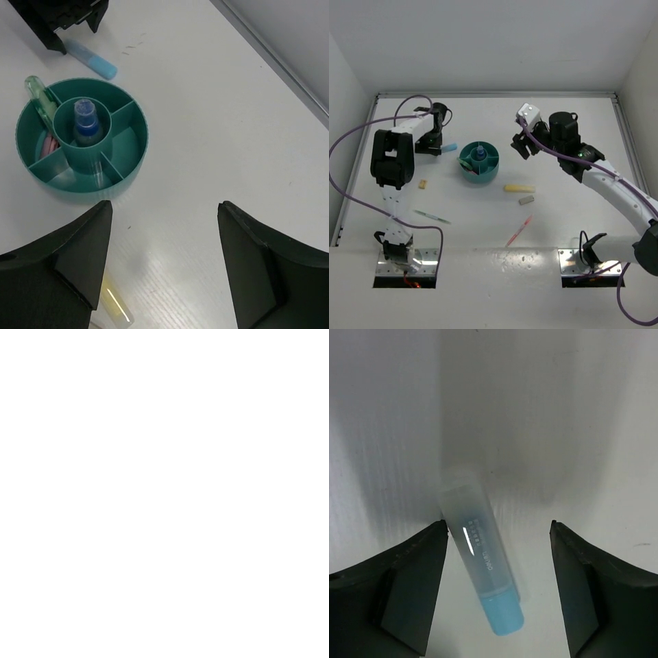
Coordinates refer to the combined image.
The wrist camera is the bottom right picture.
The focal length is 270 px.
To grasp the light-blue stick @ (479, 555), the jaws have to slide left.
